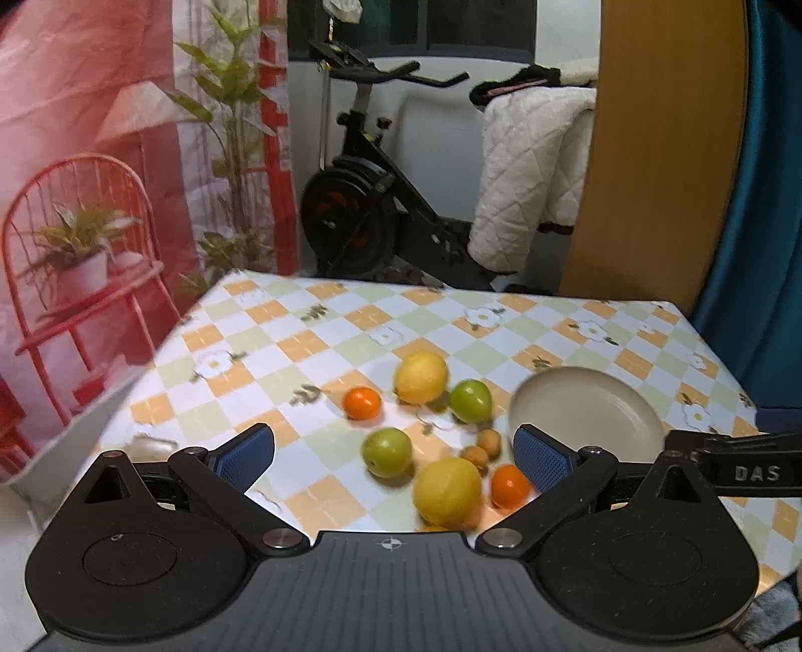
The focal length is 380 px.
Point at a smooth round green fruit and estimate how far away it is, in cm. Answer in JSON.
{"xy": [385, 449], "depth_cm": 31.9}
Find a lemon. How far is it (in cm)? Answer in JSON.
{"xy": [421, 374], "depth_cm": 38.6}
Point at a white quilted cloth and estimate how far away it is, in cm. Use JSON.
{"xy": [536, 134], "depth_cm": 73.5}
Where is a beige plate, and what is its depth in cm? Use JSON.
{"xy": [580, 406], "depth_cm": 39.9}
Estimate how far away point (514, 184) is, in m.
0.81
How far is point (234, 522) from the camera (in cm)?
6.3
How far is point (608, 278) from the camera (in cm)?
70.3
